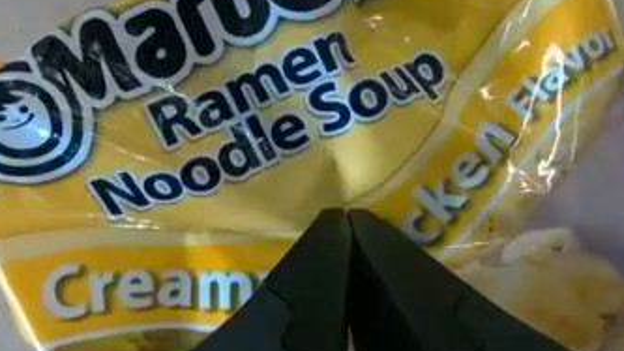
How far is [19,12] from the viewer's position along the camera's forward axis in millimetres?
131

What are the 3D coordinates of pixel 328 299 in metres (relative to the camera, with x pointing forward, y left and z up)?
(0.072, -0.002, -0.014)

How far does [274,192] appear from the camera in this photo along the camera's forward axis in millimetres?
107

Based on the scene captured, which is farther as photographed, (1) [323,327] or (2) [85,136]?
(2) [85,136]

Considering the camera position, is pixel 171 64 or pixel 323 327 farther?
pixel 171 64

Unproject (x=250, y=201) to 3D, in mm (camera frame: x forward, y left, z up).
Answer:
(107, 11, -4)

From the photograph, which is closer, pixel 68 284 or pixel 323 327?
pixel 323 327

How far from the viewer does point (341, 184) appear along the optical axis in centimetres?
10.8

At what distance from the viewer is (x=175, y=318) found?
0.107m

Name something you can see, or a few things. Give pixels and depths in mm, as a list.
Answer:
- yellow noodle packet (313,149): 107 mm

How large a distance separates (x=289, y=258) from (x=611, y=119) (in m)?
0.070

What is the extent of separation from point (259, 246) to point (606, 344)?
7.0 centimetres

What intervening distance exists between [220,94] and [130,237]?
29 millimetres

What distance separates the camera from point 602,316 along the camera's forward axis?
118 mm

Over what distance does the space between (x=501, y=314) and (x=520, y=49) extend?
0.056 m

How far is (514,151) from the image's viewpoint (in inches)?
4.35

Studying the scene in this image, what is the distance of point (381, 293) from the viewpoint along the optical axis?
79 mm

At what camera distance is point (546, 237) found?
11.6 cm
